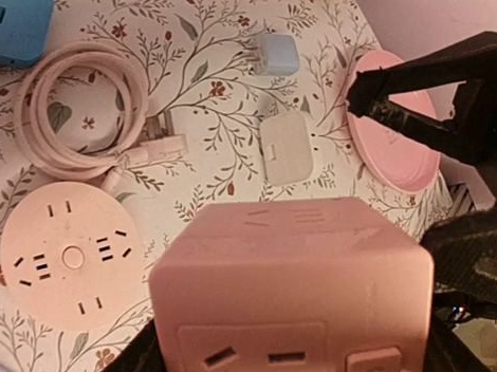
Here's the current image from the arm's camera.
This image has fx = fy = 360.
<question>How far forward along the approach axis does the white adapter at column 71, row 249 sit relative to the gripper's fingertips?</question>
<answer>8 cm</answer>
<question>Tell me which way, left or right, the TCP should go for the white adapter at column 71, row 249.</question>
<answer>left</answer>
